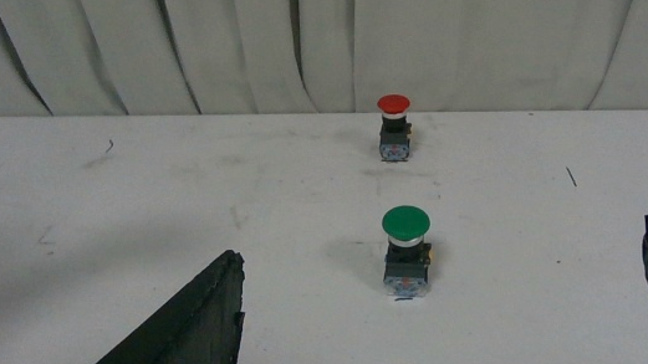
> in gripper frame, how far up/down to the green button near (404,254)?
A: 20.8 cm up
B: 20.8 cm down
B
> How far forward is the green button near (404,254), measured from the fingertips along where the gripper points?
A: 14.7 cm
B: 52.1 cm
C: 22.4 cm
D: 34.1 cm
C
